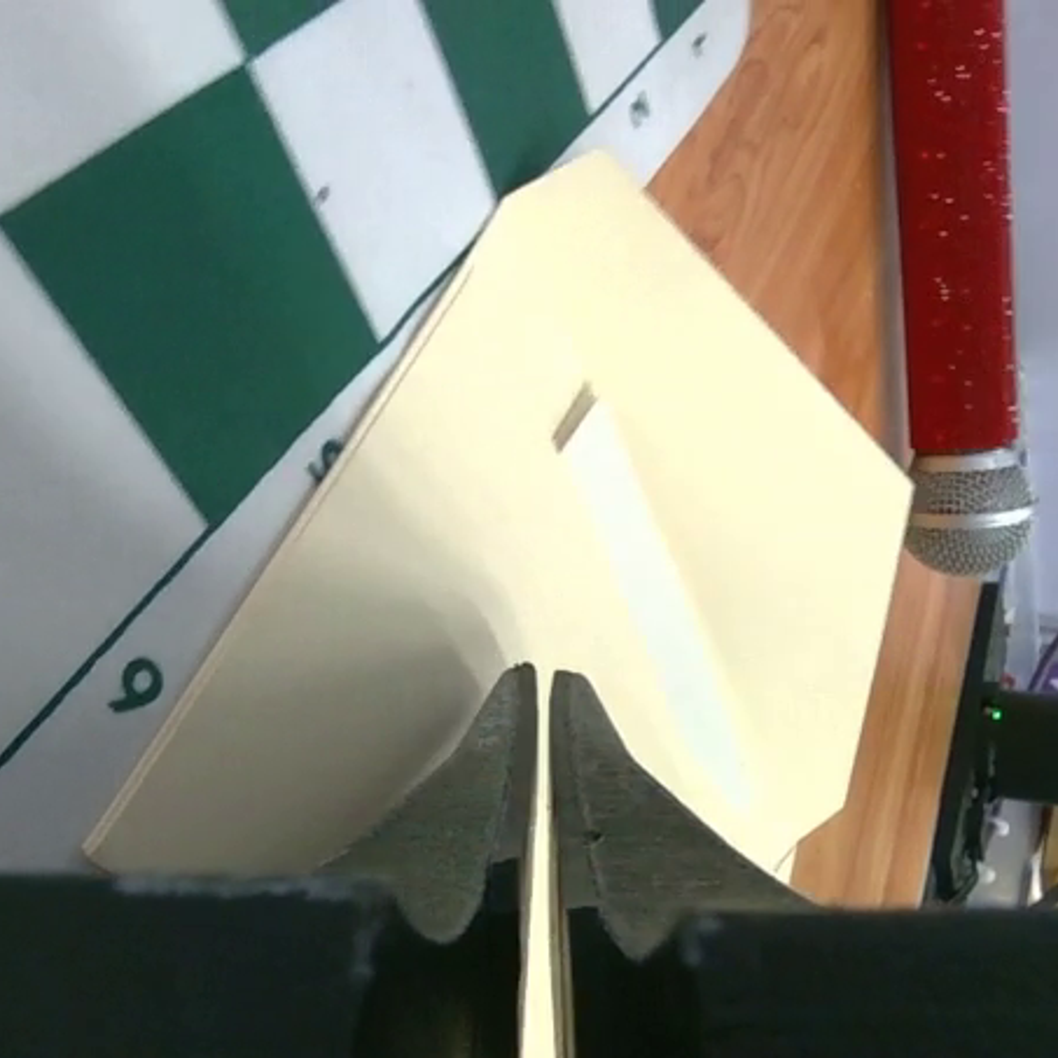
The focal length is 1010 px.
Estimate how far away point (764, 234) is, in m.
0.262
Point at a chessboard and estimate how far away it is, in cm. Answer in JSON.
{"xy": [1, 255], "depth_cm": 8.9}
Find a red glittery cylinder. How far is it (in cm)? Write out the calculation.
Location: (965, 314)
Endpoints: (897, 227), (1009, 223)
Size in pixels = sqrt((1009 - 897)^2 + (227 - 223)^2) = 112 px
Actual size: about 3.8 cm
Depth = focal length * actual size / size in pixels = 1010 * 3.8 / 112 = 34.3 cm
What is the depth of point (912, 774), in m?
0.449
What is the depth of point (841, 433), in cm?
21.2
